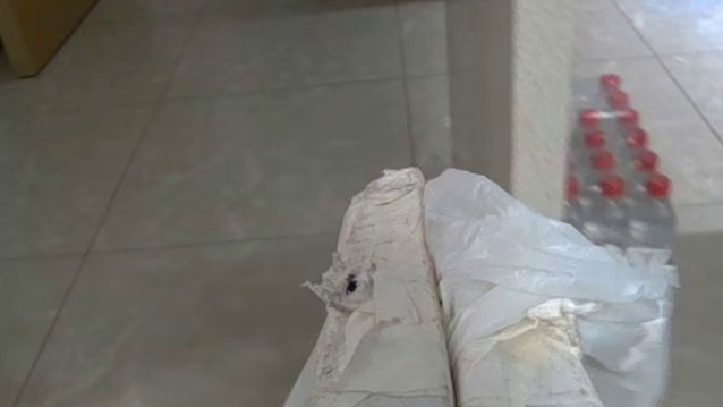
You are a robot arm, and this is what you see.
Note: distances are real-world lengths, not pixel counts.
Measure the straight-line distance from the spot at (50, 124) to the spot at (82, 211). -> 0.45 metres
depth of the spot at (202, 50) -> 2.09 metres
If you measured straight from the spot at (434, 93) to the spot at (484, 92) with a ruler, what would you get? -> 1.06 metres
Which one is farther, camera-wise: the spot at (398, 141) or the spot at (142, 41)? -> The spot at (142, 41)
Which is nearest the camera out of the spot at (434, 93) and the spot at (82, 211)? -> The spot at (82, 211)
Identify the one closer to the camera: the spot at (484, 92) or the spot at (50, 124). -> The spot at (484, 92)
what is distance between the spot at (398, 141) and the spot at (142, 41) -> 1.02 metres
